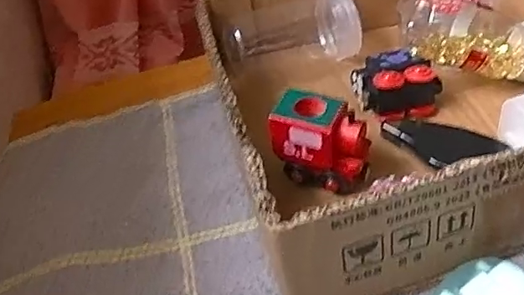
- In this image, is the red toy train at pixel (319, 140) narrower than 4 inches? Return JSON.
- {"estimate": true}
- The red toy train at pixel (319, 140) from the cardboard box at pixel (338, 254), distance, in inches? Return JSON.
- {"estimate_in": 2.9}
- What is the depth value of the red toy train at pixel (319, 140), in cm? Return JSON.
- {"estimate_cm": 32.8}
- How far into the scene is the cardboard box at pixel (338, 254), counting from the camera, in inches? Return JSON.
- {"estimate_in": 11.1}
